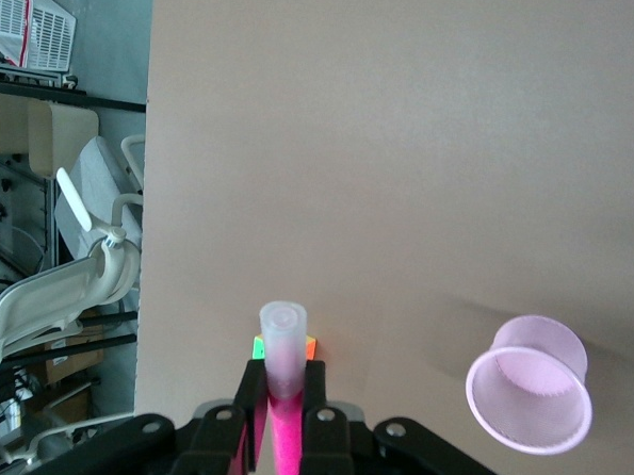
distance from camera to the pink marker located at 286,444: 0.162 m.
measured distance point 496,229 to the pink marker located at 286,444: 0.326 m.
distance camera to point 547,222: 0.384 m.
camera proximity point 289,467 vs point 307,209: Point 289,467.
